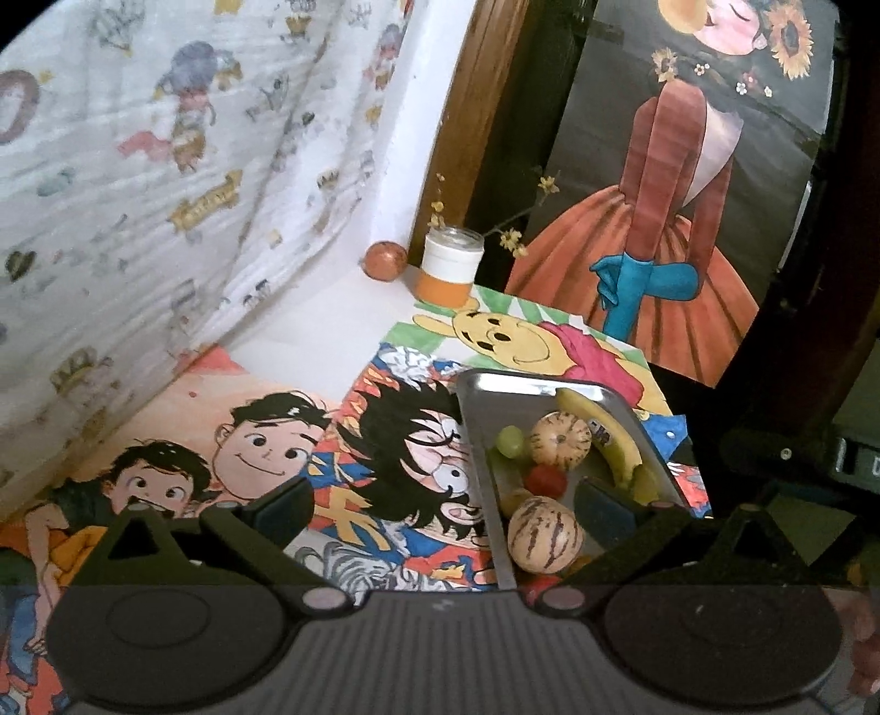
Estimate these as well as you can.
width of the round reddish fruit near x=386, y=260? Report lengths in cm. Approx. 6.5 cm
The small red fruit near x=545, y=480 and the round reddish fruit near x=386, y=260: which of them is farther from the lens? The round reddish fruit
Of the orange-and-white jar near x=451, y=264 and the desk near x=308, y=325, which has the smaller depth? The desk
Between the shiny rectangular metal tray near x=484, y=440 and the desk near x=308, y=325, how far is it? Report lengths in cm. Approx. 23.8 cm
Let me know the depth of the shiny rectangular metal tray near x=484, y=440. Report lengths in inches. Approx. 14.2 in
